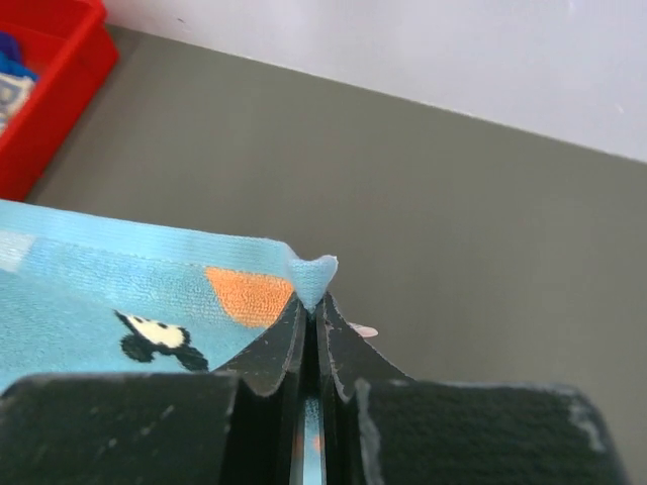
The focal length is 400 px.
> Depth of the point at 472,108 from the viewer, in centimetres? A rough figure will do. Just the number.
48
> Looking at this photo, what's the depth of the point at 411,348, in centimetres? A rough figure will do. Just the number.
40
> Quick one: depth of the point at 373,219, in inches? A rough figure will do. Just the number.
18
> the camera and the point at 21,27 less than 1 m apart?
yes
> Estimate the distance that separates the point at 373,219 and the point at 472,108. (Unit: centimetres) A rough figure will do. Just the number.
19
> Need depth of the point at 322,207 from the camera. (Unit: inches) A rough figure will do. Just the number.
18
